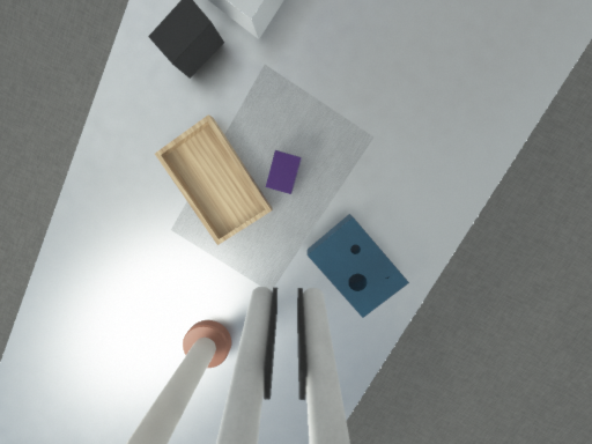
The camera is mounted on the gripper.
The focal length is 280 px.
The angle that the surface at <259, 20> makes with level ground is 90 deg.
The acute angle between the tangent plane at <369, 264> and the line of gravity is 90 deg.
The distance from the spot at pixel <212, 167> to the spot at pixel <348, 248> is 27.1 cm.
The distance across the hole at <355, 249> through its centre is 1.6 cm.
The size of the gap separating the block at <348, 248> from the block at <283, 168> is 9.3 cm.
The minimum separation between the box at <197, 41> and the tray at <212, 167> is 7.2 cm.
